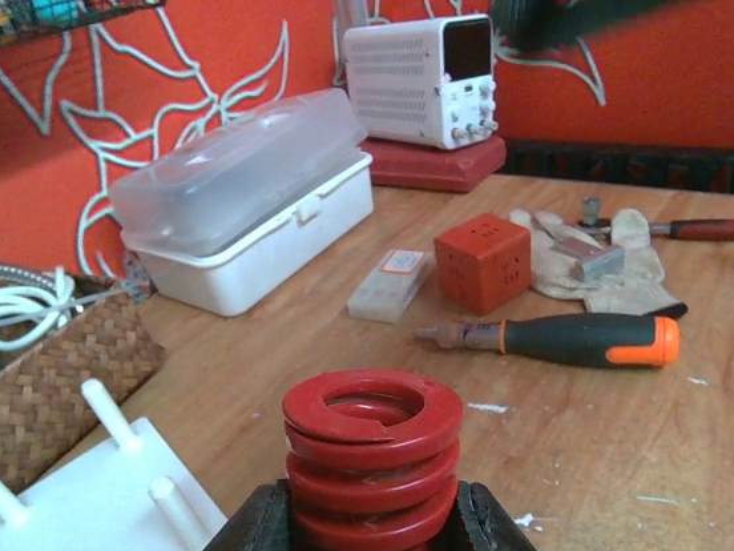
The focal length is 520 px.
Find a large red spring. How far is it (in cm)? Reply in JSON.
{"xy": [370, 433], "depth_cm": 7.3}
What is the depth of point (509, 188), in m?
0.642
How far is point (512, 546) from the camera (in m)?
0.067
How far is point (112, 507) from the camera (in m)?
0.334
